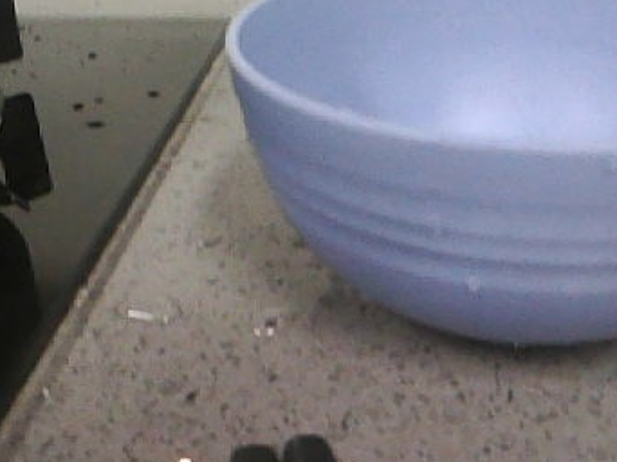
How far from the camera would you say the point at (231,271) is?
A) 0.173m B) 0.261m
B)
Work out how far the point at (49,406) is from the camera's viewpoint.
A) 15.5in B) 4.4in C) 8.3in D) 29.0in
C)
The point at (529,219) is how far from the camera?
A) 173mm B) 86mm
A)
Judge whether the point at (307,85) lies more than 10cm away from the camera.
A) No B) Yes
B)
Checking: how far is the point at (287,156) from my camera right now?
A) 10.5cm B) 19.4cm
B)
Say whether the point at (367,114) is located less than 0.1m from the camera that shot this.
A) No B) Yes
A)
